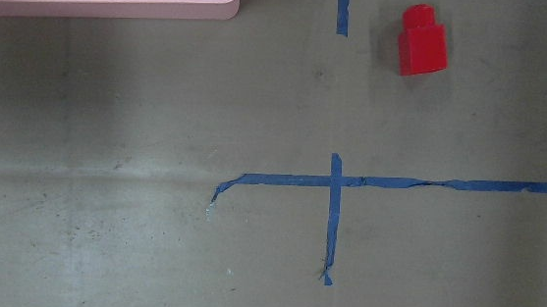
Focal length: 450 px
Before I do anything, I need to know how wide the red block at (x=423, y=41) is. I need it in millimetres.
Approximately 41 millimetres.

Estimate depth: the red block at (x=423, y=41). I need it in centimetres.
Approximately 38.5 centimetres.

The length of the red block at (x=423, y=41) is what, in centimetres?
Approximately 6.0 centimetres.

